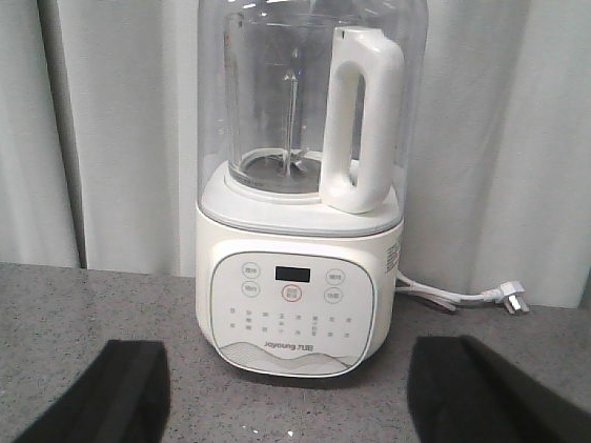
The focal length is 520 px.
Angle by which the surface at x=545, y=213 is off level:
85°
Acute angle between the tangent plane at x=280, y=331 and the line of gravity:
3°
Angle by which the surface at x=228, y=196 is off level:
11°
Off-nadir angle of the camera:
64°
